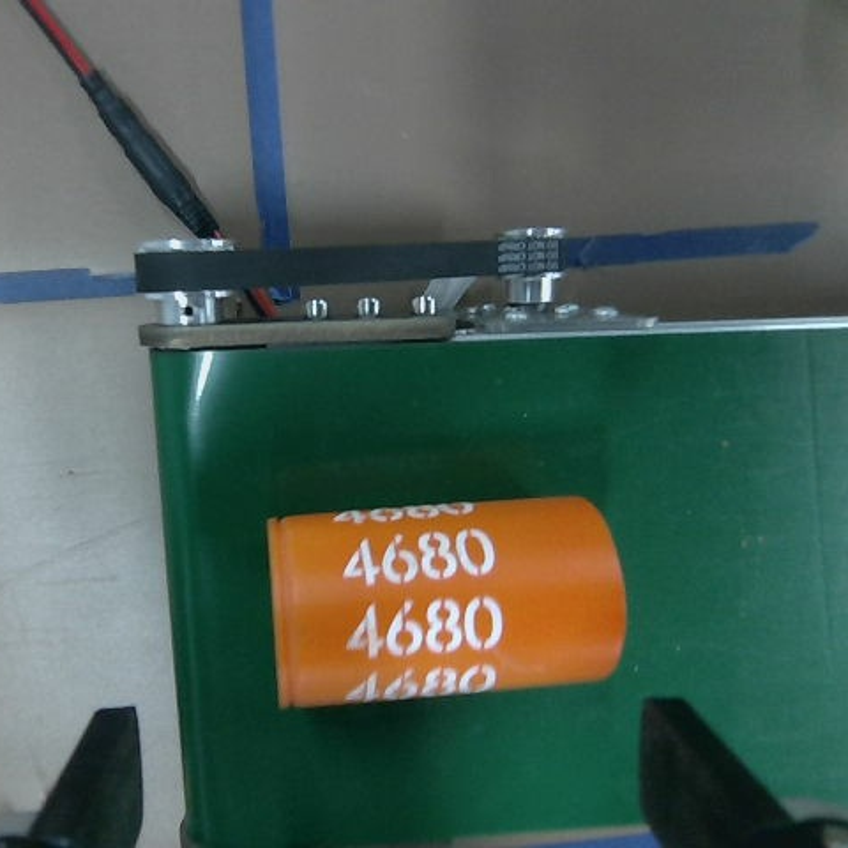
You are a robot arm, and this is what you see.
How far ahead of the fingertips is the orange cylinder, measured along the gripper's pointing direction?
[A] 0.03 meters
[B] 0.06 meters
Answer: [A]
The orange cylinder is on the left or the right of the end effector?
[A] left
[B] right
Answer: [B]
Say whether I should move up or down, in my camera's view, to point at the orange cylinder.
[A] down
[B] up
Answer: [B]
